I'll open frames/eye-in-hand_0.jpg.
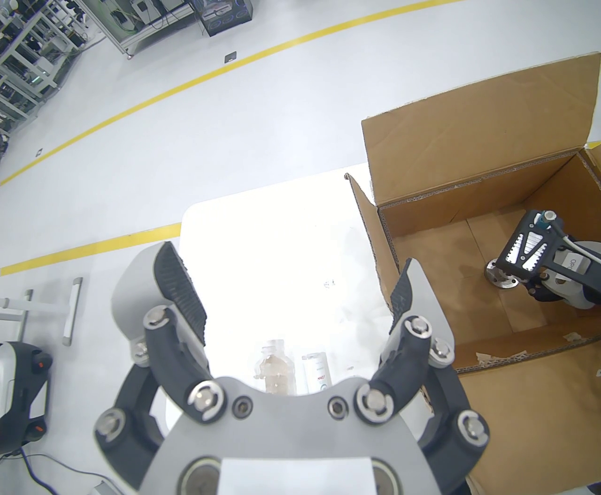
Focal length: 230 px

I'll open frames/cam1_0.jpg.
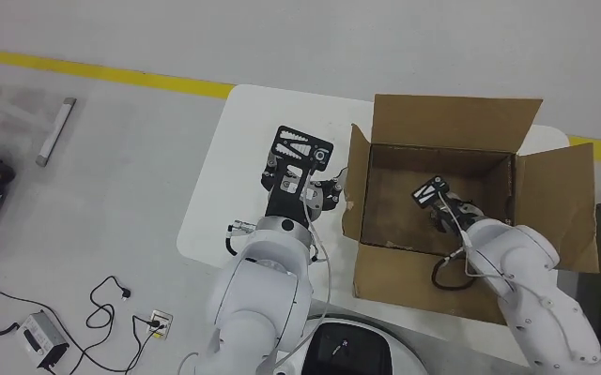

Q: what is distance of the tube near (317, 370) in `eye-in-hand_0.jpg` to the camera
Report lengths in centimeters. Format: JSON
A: {"result_cm": 40.8}
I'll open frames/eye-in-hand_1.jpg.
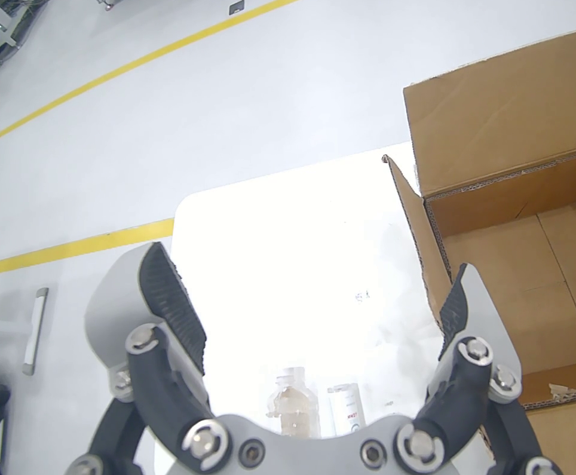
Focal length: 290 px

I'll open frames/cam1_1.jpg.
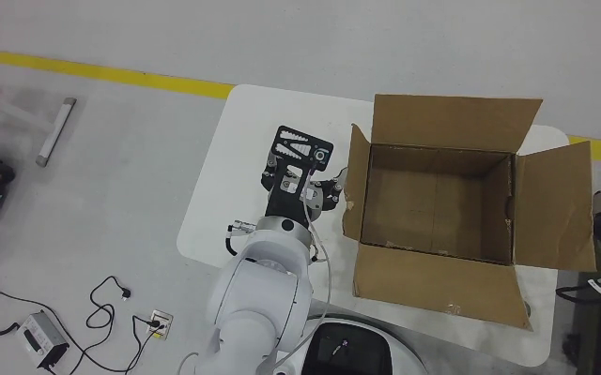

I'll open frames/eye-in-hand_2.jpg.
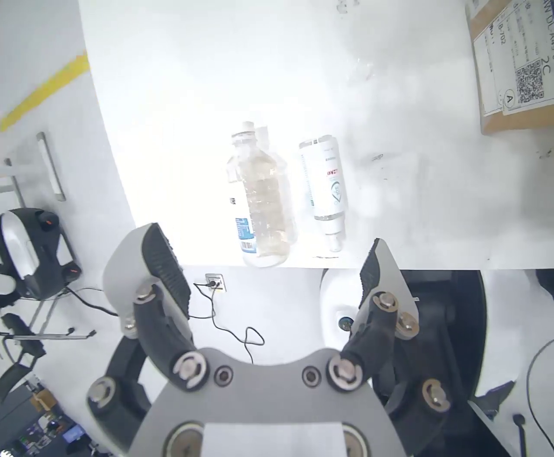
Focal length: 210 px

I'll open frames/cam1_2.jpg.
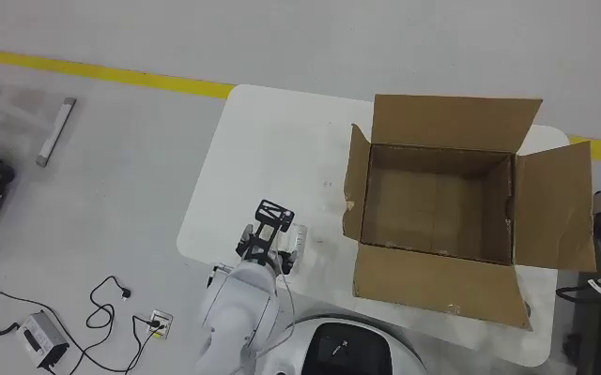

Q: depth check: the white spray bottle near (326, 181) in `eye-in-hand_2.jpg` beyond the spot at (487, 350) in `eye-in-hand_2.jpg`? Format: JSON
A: {"result": false}
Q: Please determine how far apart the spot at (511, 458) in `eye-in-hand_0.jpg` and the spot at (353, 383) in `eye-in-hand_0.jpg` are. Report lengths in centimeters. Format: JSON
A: {"result_cm": 27.2}
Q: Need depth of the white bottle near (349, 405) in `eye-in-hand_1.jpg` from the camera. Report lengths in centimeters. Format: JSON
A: {"result_cm": 39.0}
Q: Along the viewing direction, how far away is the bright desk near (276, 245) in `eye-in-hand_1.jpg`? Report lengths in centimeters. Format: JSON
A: {"result_cm": 55.8}
